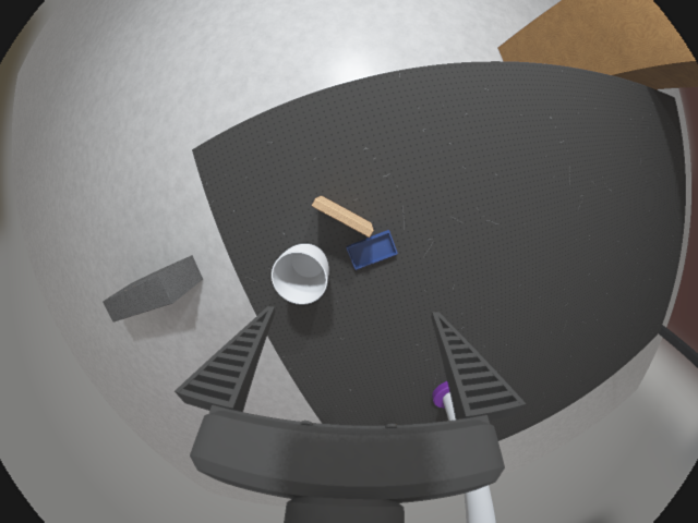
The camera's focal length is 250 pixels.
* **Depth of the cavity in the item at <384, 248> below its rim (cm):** 0.8 centimeters
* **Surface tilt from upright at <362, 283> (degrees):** 90°
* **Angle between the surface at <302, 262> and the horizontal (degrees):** 0°
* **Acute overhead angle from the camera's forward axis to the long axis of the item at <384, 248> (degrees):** 63°
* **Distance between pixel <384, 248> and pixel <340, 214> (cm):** 11.1 centimeters
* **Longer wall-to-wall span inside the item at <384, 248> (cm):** 7.1 centimeters
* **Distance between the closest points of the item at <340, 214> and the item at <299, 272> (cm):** 5.6 centimeters
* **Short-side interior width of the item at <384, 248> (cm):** 3.7 centimeters
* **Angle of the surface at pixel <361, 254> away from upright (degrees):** 90°
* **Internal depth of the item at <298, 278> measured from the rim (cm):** 7.3 centimeters
